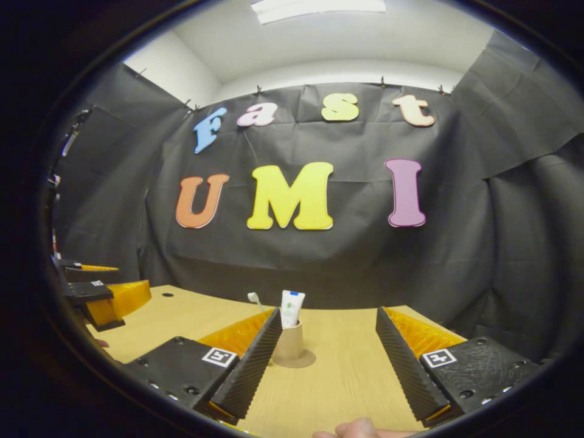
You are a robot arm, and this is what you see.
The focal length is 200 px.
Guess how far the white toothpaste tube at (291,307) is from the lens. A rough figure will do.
roughly 36 cm
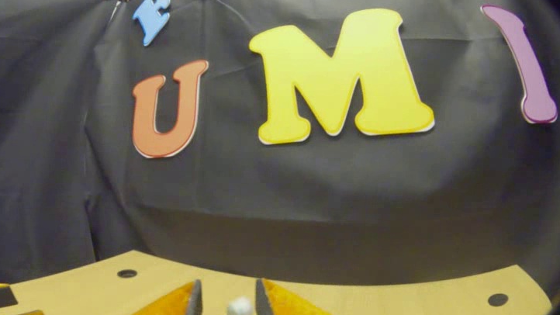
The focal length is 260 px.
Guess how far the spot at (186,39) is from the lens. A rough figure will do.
roughly 66 cm
